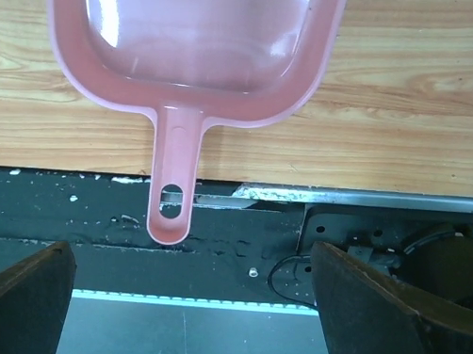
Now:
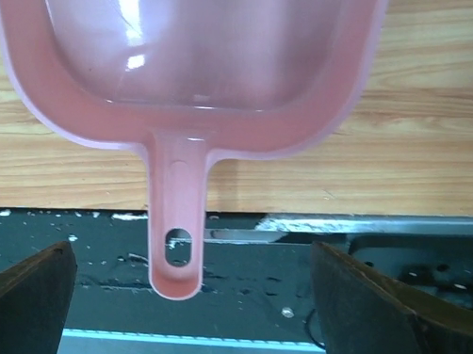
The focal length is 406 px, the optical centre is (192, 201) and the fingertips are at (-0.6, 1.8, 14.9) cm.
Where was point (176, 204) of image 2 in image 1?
[173, 163]
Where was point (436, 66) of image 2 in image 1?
[376, 68]
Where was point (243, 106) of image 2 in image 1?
[231, 89]
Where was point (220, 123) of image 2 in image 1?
[214, 99]
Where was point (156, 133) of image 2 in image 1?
[163, 103]
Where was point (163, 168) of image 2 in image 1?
[165, 133]
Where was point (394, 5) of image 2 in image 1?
[346, 20]
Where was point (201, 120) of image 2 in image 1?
[198, 96]
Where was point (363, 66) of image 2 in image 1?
[323, 62]
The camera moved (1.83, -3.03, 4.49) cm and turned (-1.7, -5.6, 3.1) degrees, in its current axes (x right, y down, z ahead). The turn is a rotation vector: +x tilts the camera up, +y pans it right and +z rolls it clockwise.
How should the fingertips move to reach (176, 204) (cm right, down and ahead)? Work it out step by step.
Same point in image 1: (173, 163)
Lens distortion: small
With the camera's turn undone = (173, 163) rotated by (1.7, 5.6, -3.1) degrees = (210, 151)
Disparity in y = 151 - 204 = -53 px
Pixels from centre = 151 - 201 = -50 px
Depth = (focal length * move down - pixels from centre * move ahead) / disparity = (406 * (-3.03) - (-50) * 4.49) / (-53) = (-1230.18 - (-224.5)) / (-53) = -1005.68 / (-53) = 19.0 cm
Right of the camera = (x - centre x) * depth / focal length = (176 - 192) * 19.0 / 406 = -0.7 cm
Down from the camera = (y - centre y) * depth / focal length = (204 - 201) * 19.0 / 406 = 0.1 cm
Offset = (right, down, depth) - fingertips = (-0.7, 0.1, 19.0) - (-0.6, 1.8, 14.9) = (-0.1, -1.7, 4.1) cm
Between the fingers? no
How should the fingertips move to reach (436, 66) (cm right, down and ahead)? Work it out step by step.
Same point in image 1: (376, 68)
Lens distortion: small
With the camera's turn undone = (376, 68) rotated by (1.7, 5.6, -3.1) degrees = (420, 36)
Disparity in y = 36 - 66 = -30 px
Pixels from centre = 36 - 201 = -165 px
Depth = (focal length * move down - pixels from centre * move ahead) / disparity = (406 * (-3.03) - (-165) * 4.49) / (-30) = (-1230.18 - (-740.85)) / (-30) = -489.33 / (-30) = 16.3 cm
Right of the camera = (x - centre x) * depth / focal length = (436 - 192) * 16.3 / 406 = 9.8 cm
Down from the camera = (y - centre y) * depth / focal length = (66 - 201) * 16.3 / 406 = -5.4 cm
Offset = (right, down, depth) - fingertips = (9.8, -5.4, 16.3) - (-0.6, 1.8, 14.9) = (10.4, -7.2, 1.4) cm
Between the fingers? no
